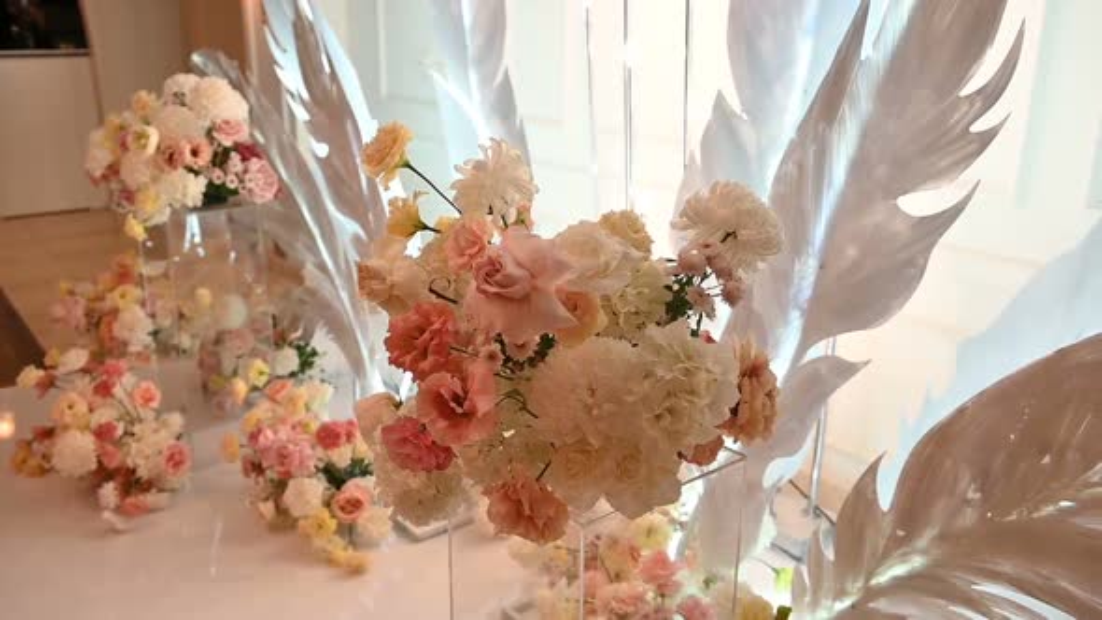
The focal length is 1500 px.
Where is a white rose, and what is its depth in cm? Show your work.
Location: (596, 258)
Opposite edges: (561, 232), (628, 281)
Size in the image = √((628 − 561)² + (281 − 232)²) = 83 px
Physical size ≈ 8.0 cm
Depth = focal length × physical size / size in the image = 1500 × 8.0 / 83 = 144.6 cm
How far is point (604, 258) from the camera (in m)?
1.447
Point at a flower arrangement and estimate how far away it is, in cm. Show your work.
Location: (557, 348)
Opposite edges: (385, 344), (766, 359)
Size in the image = √((766 − 385)² + (359 − 344)²) = 381 px
Physical size ≈ 37.8 cm
Depth = focal length × physical size / size in the image = 1500 × 37.8 / 381 = 148.8 cm
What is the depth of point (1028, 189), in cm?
200.5
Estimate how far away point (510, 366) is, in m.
1.511
